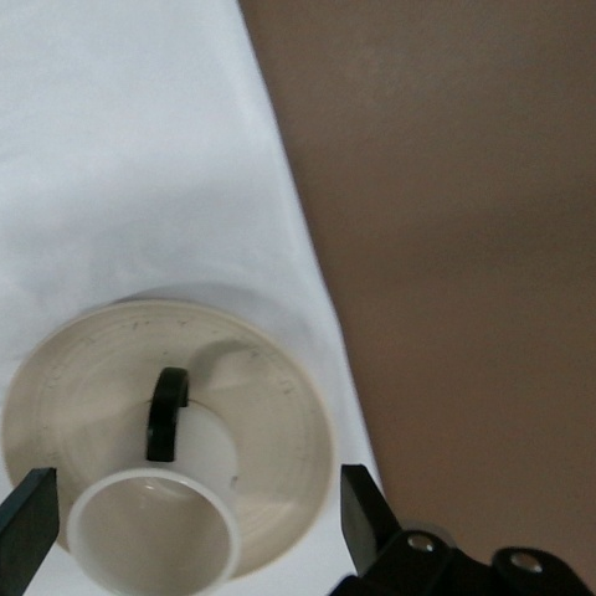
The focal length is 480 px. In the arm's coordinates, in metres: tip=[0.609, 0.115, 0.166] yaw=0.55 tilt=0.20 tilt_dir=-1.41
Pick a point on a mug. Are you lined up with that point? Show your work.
Mug: at (154, 537)
Going straight down, the gripper lands at: (230, 320)
Gap right in the picture ≈ -0.052 m
Gap up in the picture ≈ -0.148 m
Picture right, in the arm's axes = (cos(yaw), sin(yaw)) = (cos(0.55), sin(0.55)) = (0.853, 0.523)
Picture up, in the arm's axes = (-sin(yaw), cos(yaw)) = (-0.523, 0.853)
Move = gap right · picture right + gap up · picture up = -0.052 · (0.853, 0.523) + (-0.148) · (-0.523, 0.853) = (0.033, -0.153) m
Goal = tip + move = (0.609, 0.115) + (0.033, -0.153) = (0.642, -0.038) m
Length of the move = √(0.033² + (-0.153)²) = 0.157 m
Lined up (within 0.02 m)? 0.157 ≥ 0.02, so no
